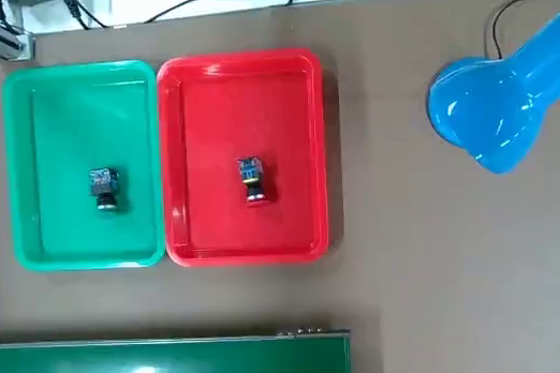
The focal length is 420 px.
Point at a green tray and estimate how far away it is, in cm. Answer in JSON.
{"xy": [49, 225], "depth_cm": 71.1}
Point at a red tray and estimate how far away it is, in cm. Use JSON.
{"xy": [292, 232], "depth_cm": 67.7}
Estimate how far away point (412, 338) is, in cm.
67.1
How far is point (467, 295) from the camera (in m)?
0.662
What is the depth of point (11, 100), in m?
0.679
